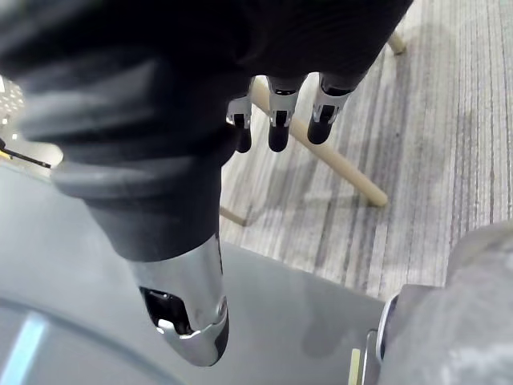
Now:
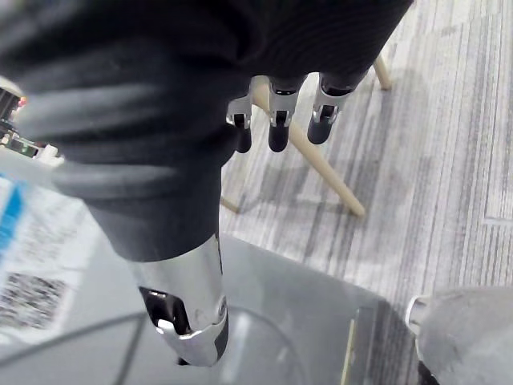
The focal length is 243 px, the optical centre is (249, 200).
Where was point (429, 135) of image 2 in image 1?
[464, 85]
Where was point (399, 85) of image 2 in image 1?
[415, 44]
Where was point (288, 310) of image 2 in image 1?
hidden
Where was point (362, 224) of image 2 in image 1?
[387, 216]
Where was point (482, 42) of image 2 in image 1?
out of view
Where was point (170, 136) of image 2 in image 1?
on the gripper
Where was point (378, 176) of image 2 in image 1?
[402, 152]
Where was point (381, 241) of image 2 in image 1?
[414, 236]
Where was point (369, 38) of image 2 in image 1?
on the gripper
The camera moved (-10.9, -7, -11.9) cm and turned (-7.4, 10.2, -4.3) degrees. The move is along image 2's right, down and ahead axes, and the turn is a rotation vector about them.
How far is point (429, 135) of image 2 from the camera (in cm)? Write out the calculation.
Match in image 1: (464, 85)
Lens distortion: small
Without the rotation = (464, 85) rotated by (7.4, -10.2, 4.3) degrees = (415, 77)
Shift in y = 77 - 135 = -58 px
Pixels from centre = 77 - 200 = -123 px
Depth = (focal length * move down - pixels from centre * move ahead) / shift = (243 * (-7) - (-123) * (-11.9)) / (-58) = (-1701 - 1463.7) / (-58) = -3164.7 / (-58) = 54.6 cm
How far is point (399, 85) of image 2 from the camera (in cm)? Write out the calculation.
Match in image 1: (415, 44)
Lens distortion: small
Without the rotation = (415, 44) rotated by (7.4, -10.2, 4.3) degrees = (381, 27)
Shift in y = 27 - 85 = -58 px
Pixels from centre = 27 - 200 = -173 px
Depth = (focal length * move down - pixels from centre * move ahead) / shift = (243 * (-7) - (-173) * (-11.9)) / (-58) = (-1701 - 2058.7) / (-58) = -3759.7 / (-58) = 64.8 cm
